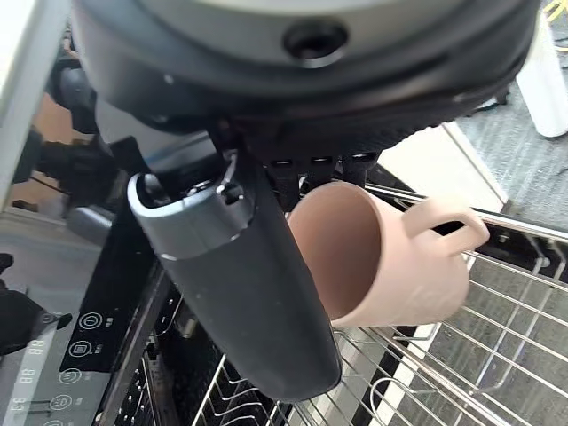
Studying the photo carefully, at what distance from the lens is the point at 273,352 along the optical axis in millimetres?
75

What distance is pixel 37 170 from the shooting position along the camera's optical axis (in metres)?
0.147

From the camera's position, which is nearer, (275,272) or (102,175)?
(275,272)

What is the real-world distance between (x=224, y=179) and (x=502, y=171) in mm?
720

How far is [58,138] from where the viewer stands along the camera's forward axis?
0.486 feet

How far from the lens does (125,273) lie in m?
0.196

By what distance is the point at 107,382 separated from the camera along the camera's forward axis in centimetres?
21.4

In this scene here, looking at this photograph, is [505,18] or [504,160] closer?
[505,18]

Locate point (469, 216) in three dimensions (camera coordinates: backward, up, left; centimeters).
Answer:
(-13.4, 0.4, -9.4)

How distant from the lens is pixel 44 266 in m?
0.166

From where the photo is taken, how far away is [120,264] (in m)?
0.191

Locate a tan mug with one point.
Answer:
[373,258]

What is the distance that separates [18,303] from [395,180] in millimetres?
353

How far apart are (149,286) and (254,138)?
0.616ft

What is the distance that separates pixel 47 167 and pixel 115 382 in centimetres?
17.3

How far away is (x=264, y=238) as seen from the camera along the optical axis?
6.2 cm

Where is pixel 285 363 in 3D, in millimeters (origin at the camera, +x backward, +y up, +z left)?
(-78, -40, -1)
